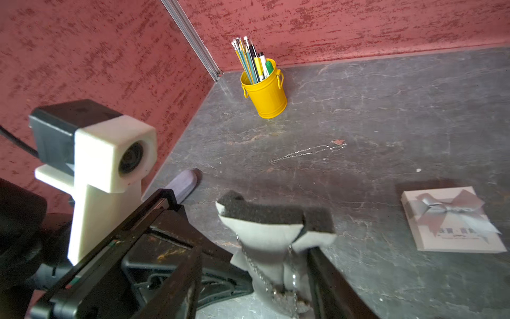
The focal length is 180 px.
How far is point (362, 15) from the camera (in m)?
0.422
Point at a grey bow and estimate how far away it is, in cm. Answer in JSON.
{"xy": [450, 206], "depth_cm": 23.5}
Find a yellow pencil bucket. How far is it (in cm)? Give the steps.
Location: (266, 91)
Endpoints: (251, 99), (283, 81)
Size in the image = √((283 − 251)² + (99 − 81)²) = 37 px
True size ≈ 9.2 cm
Depth = focal length × true size / size in the image = 180 × 9.2 / 37 = 44.8 cm
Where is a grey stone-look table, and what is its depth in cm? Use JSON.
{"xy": [386, 110], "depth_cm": 38.0}
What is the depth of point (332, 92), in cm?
46.3
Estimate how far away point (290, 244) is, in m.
0.090
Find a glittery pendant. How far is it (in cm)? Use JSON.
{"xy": [285, 300], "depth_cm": 9.6}
